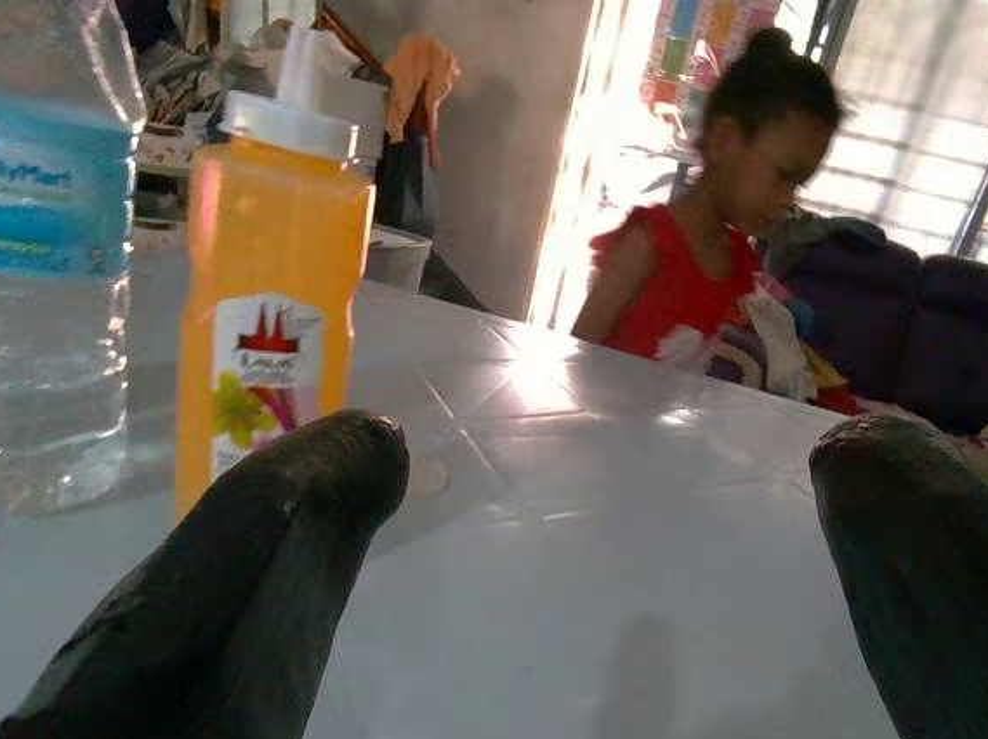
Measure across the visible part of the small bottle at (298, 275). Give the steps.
Real span ~ 4.9 cm
Opposite edges: (192, 269), (360, 280)
Span in the image = sqrt((360 - 192)**2 + (280 - 269)**2) = 168 px
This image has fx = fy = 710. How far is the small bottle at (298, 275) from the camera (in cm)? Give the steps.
Depth = focal length * real span / span in the image = 710 * 4.9 / 168 = 20.7 cm
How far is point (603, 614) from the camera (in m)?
0.29
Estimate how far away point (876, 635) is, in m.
0.08
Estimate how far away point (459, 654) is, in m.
0.25
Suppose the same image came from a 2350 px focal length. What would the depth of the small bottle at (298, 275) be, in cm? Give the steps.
Depth = focal length * real span / span in the image = 2350 * 4.9 / 168 = 68.5 cm
